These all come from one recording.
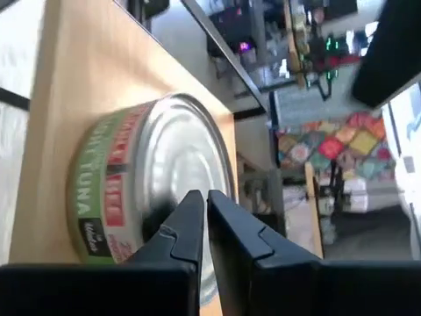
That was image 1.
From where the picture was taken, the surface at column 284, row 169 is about 2.84m away.
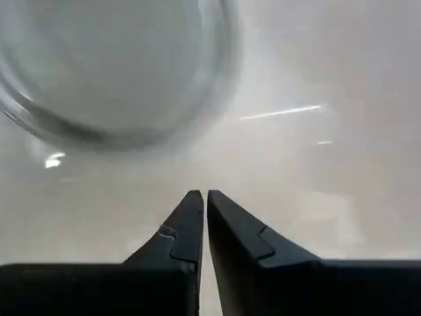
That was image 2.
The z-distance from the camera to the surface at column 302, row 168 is 0.20m.
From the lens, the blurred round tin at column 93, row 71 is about 0.15m away.
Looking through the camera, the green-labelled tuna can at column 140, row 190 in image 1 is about 0.09m away.
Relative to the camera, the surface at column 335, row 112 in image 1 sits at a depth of 4.47m.
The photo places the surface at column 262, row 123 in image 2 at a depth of 0.19m.
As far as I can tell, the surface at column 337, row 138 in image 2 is 0.21m from the camera.
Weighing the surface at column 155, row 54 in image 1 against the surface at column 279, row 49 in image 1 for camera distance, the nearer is the surface at column 155, row 54 in image 1.
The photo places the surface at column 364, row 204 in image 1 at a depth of 3.79m.
